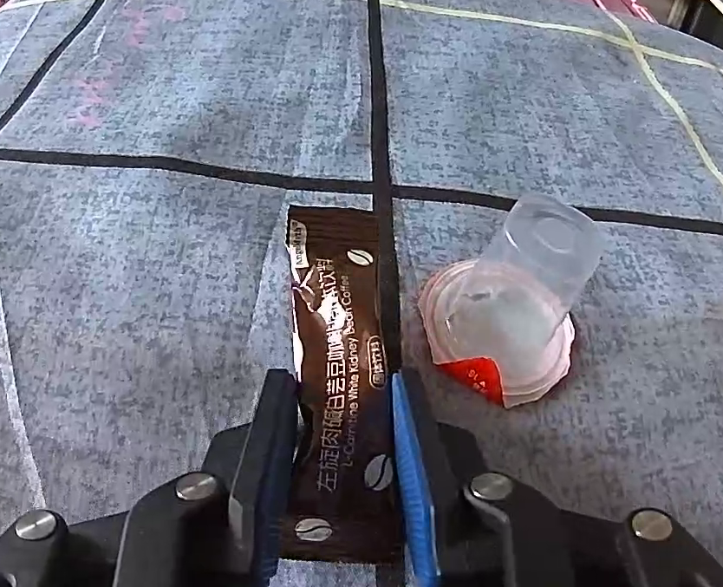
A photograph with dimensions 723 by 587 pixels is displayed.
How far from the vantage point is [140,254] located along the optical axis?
5.95 inches

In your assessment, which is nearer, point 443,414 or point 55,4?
point 443,414

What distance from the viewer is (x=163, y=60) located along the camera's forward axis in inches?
8.56

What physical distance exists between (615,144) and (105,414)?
223mm

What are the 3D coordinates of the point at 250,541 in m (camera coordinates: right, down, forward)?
(-0.016, 0.036, 0.070)

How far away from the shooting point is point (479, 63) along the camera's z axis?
0.239 metres

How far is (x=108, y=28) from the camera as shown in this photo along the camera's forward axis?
0.233 m

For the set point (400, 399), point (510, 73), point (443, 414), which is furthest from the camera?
point (510, 73)

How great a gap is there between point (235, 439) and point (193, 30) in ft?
0.718

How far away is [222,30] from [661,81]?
25.1cm

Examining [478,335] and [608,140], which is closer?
[478,335]

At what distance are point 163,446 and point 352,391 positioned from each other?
0.048 meters

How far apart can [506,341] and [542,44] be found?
19.7 cm

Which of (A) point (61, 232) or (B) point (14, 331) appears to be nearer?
(B) point (14, 331)

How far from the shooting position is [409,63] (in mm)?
233

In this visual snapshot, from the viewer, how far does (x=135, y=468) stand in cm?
11.4

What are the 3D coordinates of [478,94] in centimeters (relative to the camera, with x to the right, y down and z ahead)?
(5.3, -8.8, 22.2)

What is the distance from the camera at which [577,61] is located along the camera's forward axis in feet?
0.843

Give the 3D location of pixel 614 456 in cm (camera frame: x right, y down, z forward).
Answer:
(6.9, 4.6, 13.0)

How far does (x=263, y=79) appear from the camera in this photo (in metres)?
0.213

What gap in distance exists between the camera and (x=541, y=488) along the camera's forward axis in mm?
123

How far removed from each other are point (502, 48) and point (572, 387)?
19.1cm

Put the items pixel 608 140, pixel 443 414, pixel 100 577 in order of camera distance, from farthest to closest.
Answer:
pixel 608 140 > pixel 443 414 > pixel 100 577
